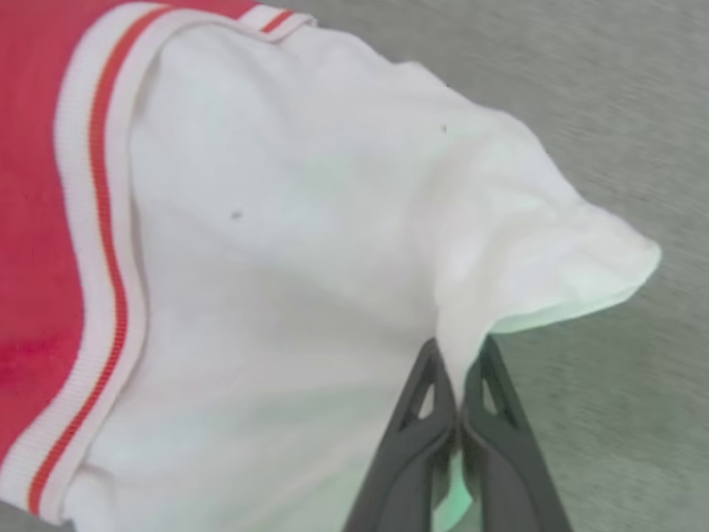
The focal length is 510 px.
what depth is pixel x=319, y=34 at 14.0 cm.
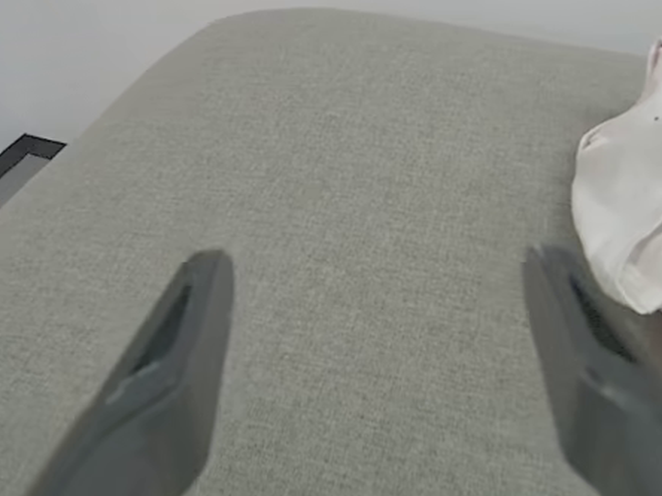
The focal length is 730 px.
what depth is pixel x=418, y=222 at 31.3 cm.
